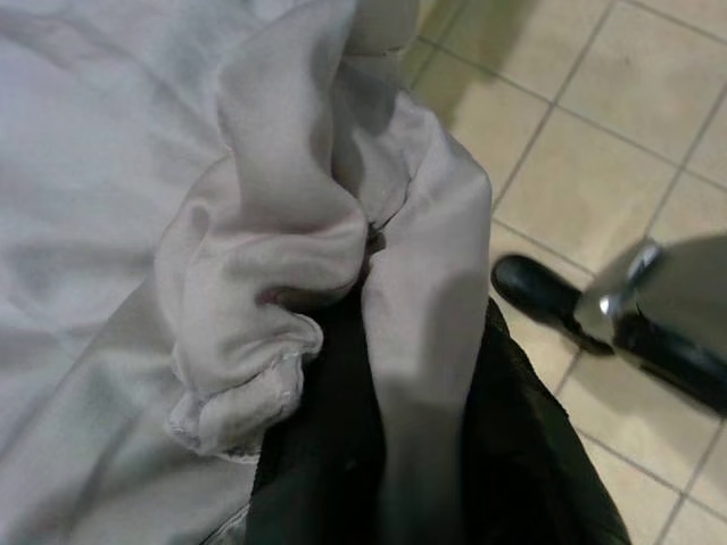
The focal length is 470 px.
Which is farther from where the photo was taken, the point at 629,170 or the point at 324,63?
the point at 629,170

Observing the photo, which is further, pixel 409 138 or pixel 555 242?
pixel 555 242

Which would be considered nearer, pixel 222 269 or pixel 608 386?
pixel 222 269

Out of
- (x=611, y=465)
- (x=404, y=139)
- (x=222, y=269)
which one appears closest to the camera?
(x=222, y=269)

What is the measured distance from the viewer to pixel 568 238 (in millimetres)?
638

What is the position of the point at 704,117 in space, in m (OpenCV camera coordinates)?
(0.487, -0.221, 0.645)

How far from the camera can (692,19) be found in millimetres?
659

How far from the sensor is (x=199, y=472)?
84mm

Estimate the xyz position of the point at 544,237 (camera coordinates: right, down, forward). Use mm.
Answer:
(253, -49, 641)

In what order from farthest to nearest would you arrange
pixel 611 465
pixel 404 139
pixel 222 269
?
1. pixel 611 465
2. pixel 404 139
3. pixel 222 269

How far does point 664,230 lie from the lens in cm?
63.2

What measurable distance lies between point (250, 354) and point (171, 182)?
6.1 cm

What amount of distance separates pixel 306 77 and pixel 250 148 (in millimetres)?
14

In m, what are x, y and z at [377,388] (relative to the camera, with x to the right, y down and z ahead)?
(0.002, 0.015, 0.058)

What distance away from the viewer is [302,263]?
6.5 centimetres

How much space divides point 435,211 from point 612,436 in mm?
644

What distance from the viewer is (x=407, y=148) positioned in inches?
3.35

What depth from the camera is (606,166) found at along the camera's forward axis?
0.647 m

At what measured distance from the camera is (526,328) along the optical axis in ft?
2.044

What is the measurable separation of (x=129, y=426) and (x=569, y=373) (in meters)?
0.620

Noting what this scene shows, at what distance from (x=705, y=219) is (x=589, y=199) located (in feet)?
0.526

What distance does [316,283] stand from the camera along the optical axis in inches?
2.60

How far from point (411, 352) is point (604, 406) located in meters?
0.641
